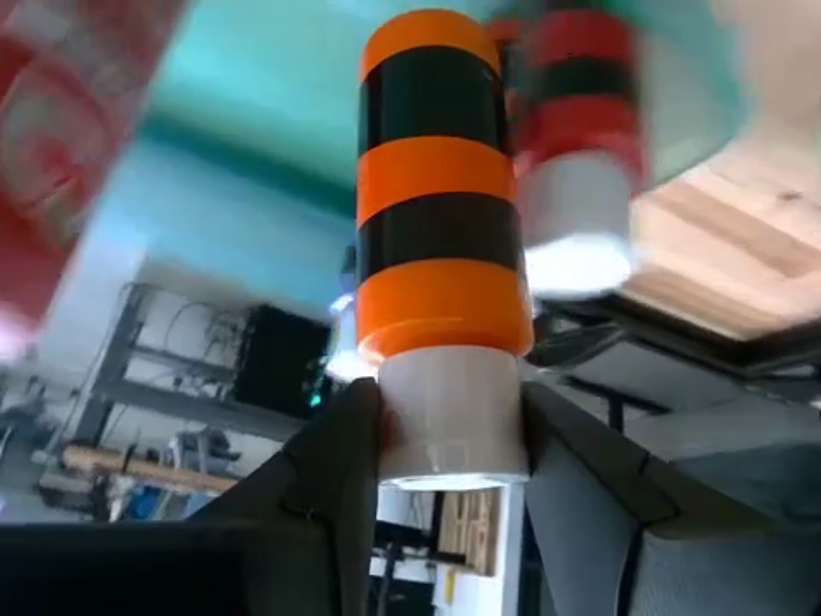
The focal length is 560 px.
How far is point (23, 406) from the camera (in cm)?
378.3
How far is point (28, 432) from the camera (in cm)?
344.7
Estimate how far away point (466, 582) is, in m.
2.16
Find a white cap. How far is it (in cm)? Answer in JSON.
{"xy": [448, 385], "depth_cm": 9.5}
